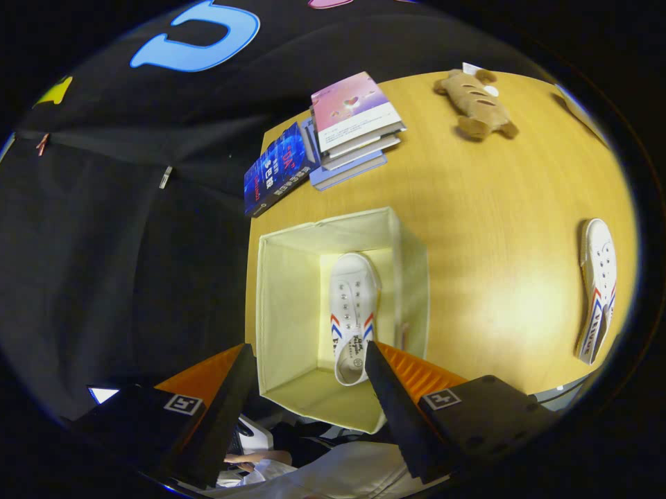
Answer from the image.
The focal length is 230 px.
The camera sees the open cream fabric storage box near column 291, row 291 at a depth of 13.7 in.
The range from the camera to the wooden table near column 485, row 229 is 11.7 in.
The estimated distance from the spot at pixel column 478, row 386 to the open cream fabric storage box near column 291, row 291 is 12.2 in.
